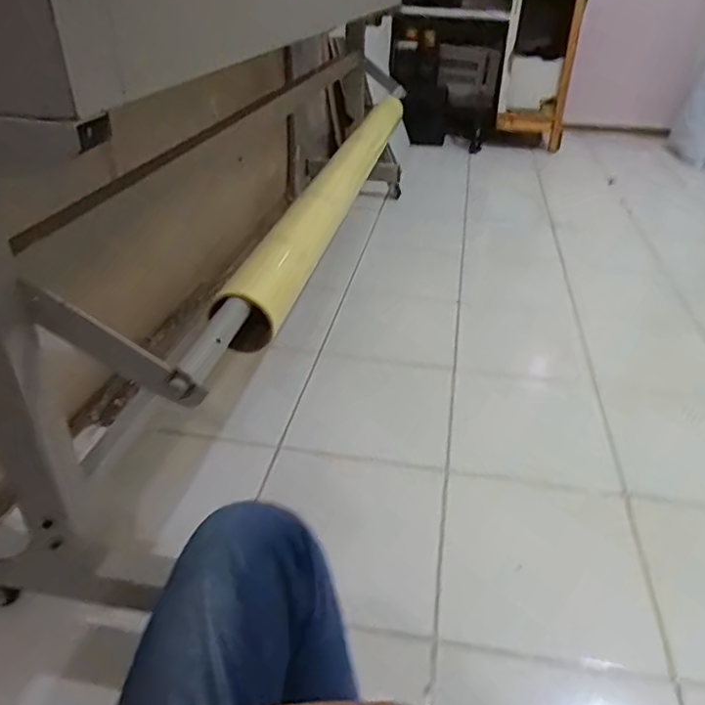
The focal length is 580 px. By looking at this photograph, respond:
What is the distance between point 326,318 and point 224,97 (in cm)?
61.5

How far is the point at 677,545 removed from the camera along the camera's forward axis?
3.282ft

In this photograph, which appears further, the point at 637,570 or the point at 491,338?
the point at 491,338

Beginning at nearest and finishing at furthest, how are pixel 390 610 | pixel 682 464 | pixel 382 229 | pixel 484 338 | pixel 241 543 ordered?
pixel 241 543 < pixel 390 610 < pixel 682 464 < pixel 484 338 < pixel 382 229

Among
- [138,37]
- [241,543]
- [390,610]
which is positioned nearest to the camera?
[138,37]

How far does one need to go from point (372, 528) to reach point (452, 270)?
1.01 meters

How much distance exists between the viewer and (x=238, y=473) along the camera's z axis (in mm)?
1029

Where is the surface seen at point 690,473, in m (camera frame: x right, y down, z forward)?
(0.633, 0.224, 1.058)

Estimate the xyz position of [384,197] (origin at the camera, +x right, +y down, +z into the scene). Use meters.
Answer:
(0.129, -0.611, 2.209)

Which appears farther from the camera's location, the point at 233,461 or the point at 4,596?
the point at 233,461

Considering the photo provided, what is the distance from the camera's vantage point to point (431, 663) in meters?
0.77

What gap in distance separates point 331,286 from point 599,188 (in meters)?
1.43

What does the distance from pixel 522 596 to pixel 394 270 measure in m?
1.02

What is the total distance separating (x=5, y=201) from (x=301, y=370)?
78.9 cm

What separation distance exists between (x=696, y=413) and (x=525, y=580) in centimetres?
61.8

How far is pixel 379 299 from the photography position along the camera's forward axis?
1.52m

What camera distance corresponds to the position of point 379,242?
6.064 ft

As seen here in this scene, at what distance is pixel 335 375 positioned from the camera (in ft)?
3.82

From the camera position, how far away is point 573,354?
4.444ft

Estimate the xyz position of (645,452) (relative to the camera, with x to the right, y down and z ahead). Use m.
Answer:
(0.582, 0.195, 1.124)

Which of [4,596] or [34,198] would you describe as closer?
[34,198]

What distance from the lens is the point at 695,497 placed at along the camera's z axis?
102.7 centimetres

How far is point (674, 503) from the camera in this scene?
40.80 inches
